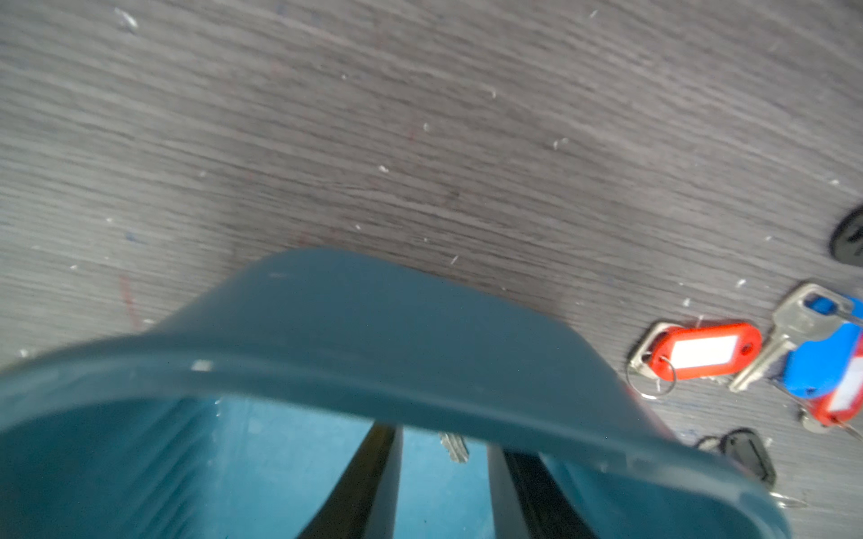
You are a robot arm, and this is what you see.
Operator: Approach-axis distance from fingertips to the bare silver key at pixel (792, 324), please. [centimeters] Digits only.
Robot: 3.5
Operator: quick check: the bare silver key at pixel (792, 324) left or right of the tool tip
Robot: right
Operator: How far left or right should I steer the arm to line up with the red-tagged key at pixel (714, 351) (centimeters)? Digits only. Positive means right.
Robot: 11.4
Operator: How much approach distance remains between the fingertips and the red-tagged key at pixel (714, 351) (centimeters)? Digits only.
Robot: 3.2
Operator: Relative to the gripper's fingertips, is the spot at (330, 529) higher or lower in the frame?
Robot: lower
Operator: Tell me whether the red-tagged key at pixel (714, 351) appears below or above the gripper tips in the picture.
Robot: above
